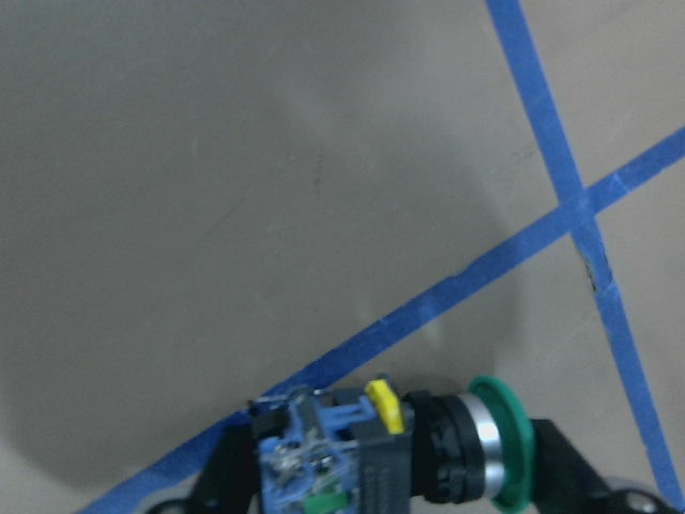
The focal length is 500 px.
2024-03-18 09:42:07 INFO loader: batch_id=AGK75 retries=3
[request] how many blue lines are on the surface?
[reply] two
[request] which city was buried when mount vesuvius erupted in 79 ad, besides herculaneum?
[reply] pompeii was buried in that eruption.
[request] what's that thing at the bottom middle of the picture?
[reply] it looks like a push button with a green cap and a silver ring.
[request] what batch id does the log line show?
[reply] the batch id is AGK75.
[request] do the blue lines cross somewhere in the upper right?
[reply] yes, they do
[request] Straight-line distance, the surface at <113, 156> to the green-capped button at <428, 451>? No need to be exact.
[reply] 11 centimetres
